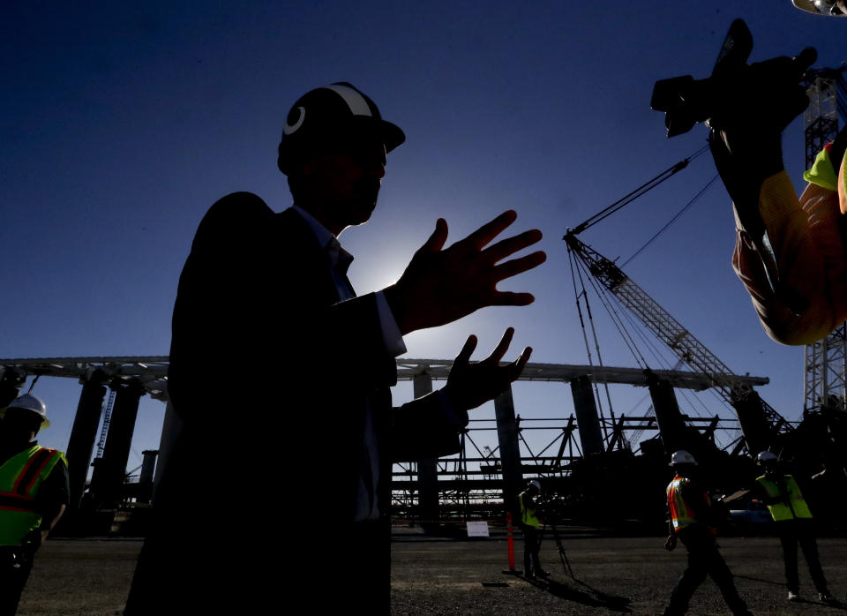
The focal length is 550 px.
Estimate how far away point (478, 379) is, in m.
1.700
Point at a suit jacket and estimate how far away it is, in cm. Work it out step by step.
Position in the image: (268, 411)
Edge pixels: (243, 605), (296, 214)
Size in the image = √((296 − 243)² + (605 − 214)²) = 395 px
Real size ≈ 72.2 cm
Depth = focal length × real size ÷ size in the image = 550 × 72.2 ÷ 395 = 100.5 cm
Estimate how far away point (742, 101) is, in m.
1.157
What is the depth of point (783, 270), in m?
1.236
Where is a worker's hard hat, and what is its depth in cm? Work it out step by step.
Position in the image: (333, 121)
Edge pixels: (283, 130), (398, 126)
Size in the image = √((398 − 283)² + (130 − 126)²) = 115 px
Real size ≈ 31.0 cm
Depth = focal length × real size ÷ size in the image = 550 × 31.0 ÷ 115 = 148.3 cm
